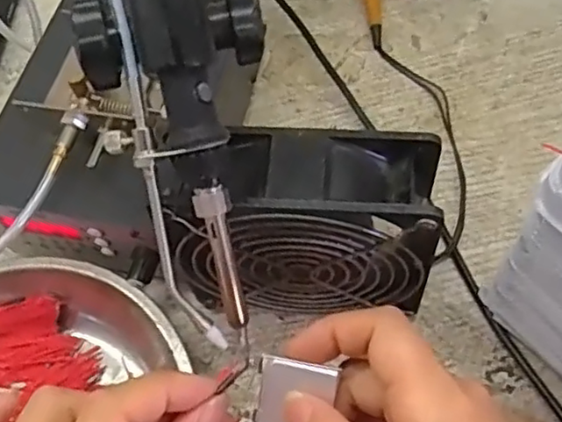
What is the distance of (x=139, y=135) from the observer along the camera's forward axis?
0.227m

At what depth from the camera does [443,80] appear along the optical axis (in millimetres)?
424

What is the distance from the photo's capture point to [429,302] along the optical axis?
1.163 ft

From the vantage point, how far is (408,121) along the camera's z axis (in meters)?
0.411

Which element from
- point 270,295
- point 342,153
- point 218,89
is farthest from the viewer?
point 218,89

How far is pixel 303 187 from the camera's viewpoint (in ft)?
0.839

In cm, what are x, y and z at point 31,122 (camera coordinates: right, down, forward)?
(-13.0, -4.6, 33.7)

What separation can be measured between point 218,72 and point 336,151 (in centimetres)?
17.3

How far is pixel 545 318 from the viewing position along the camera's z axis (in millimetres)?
300

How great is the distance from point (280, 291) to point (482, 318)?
0.377 ft

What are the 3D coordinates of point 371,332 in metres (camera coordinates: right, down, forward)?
(0.032, 0.043, 0.226)

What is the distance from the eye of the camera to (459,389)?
8.29 inches

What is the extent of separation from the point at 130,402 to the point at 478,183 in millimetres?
254

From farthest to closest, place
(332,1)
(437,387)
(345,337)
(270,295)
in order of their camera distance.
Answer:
(332,1) → (270,295) → (345,337) → (437,387)

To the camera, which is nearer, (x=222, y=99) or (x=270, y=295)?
(x=270, y=295)

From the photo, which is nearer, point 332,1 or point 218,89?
point 218,89

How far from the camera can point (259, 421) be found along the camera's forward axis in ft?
0.808

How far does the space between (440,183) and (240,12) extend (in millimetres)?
192

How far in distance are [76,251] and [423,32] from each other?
273mm

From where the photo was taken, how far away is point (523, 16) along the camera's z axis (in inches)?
17.43

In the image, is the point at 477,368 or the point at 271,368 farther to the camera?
the point at 477,368

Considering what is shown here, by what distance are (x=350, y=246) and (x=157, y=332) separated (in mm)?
115

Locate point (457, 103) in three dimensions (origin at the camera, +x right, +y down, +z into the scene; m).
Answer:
(0.117, -0.072, 0.414)
